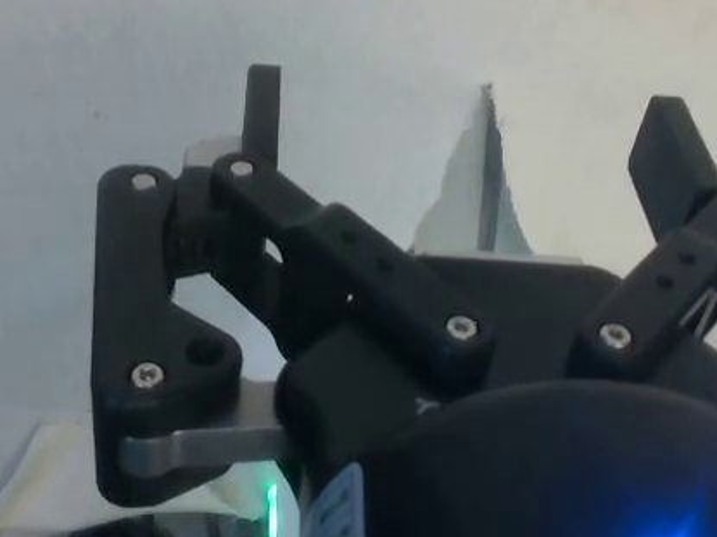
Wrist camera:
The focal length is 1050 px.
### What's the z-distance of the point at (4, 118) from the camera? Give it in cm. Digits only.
46

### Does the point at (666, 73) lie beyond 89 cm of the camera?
No

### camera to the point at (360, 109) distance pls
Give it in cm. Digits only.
46

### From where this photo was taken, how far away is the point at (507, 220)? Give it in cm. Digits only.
50

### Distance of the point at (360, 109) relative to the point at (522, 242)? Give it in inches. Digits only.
4

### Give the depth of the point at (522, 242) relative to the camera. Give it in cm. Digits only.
50

